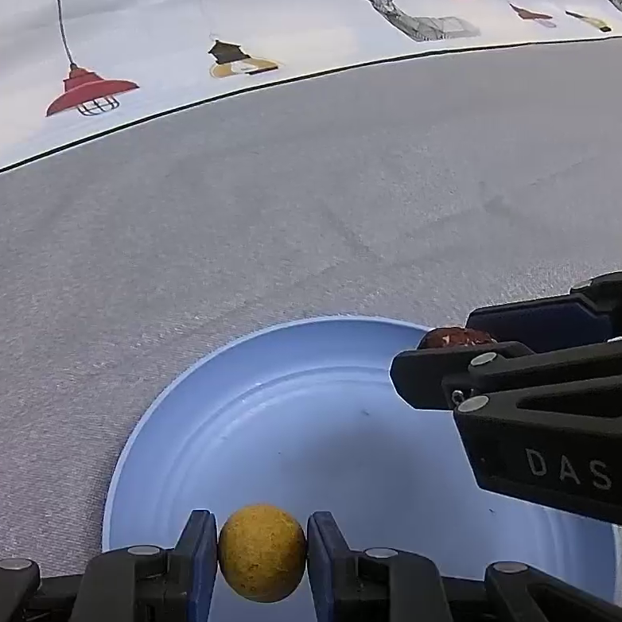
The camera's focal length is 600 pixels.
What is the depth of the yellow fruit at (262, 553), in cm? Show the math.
Actual span ≈ 2.4 cm
Edge pixels: (262, 504), (262, 601)
Span in pixels = 601 − 504 = 97 px
Distance from the camera = focal length × actual span / span in pixels = 600 × 2.4 / 97 = 14.8 cm
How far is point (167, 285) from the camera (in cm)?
31.1
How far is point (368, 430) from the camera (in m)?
0.26
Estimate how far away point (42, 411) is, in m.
0.26
